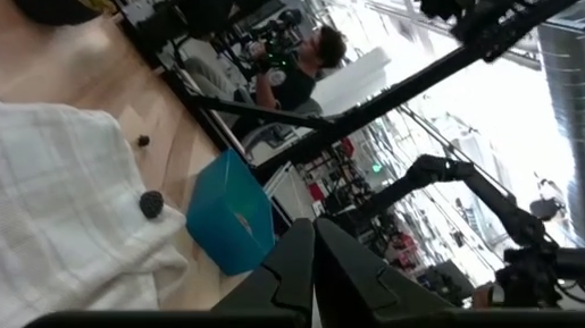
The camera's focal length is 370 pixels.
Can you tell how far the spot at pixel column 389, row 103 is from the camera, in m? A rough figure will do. 0.79 m
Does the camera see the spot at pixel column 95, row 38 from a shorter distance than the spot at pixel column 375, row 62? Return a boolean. true
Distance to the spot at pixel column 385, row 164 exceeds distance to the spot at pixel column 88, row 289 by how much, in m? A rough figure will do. 3.97 m
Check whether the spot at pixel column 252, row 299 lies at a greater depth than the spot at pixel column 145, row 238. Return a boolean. false
